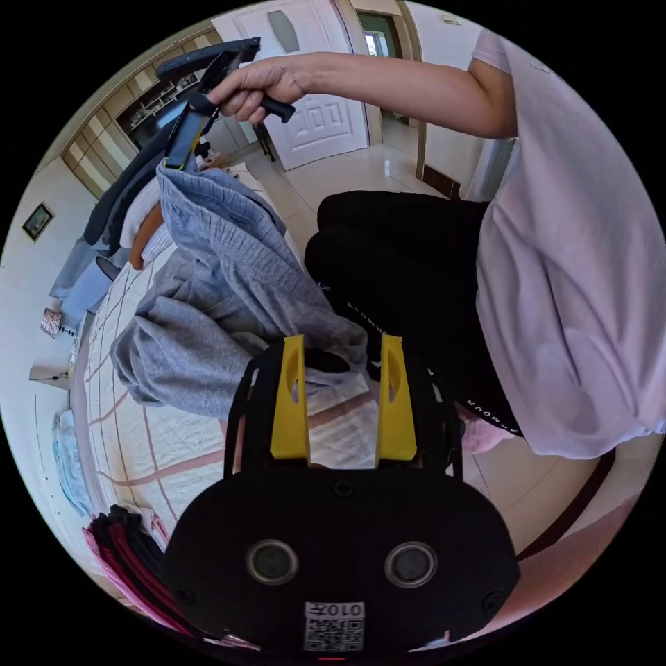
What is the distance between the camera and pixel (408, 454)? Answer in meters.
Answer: Relative to the camera, pixel (408, 454) sits at a depth of 0.06m.
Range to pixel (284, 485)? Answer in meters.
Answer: The camera is separated from pixel (284, 485) by 0.05m.
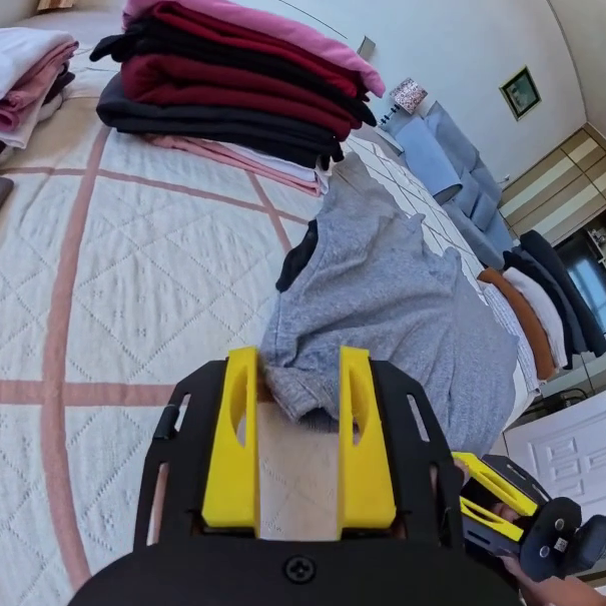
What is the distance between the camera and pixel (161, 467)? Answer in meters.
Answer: Relative to the camera, pixel (161, 467) sits at a depth of 0.06m.
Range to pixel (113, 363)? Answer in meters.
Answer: The camera is separated from pixel (113, 363) by 0.14m.
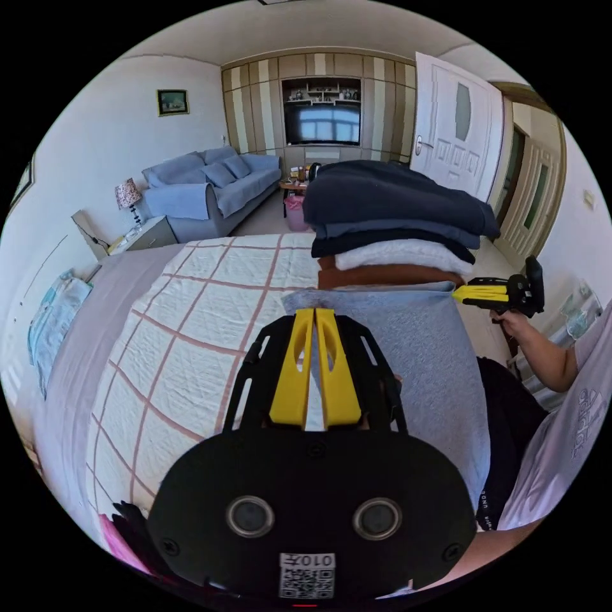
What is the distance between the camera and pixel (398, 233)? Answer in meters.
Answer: Relative to the camera, pixel (398, 233) sits at a depth of 0.20m.
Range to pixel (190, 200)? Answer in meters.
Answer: The camera is separated from pixel (190, 200) by 1.23m.
